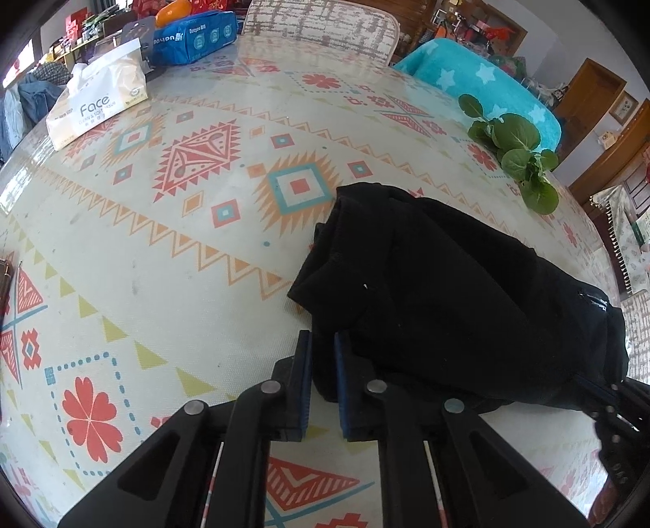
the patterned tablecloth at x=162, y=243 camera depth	134 mm
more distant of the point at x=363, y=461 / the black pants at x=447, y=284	The black pants at x=447, y=284
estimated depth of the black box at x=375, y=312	Can't see any black box
